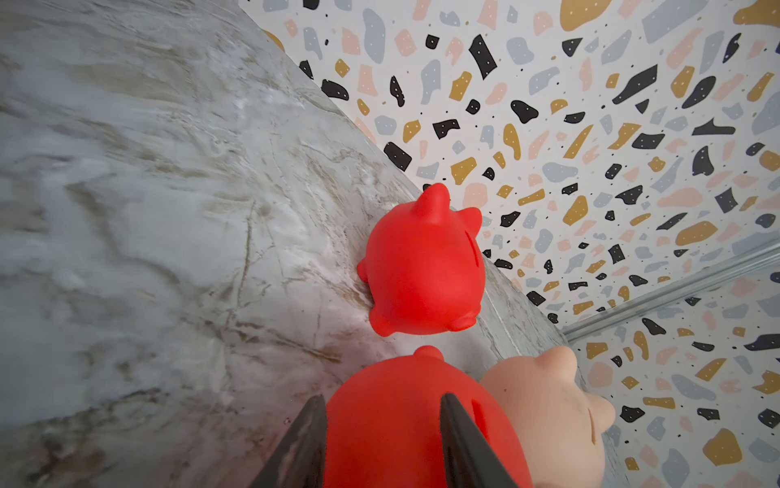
distance from fingertips to the peach pig at column 557, row 413 (centimetres): 18.9
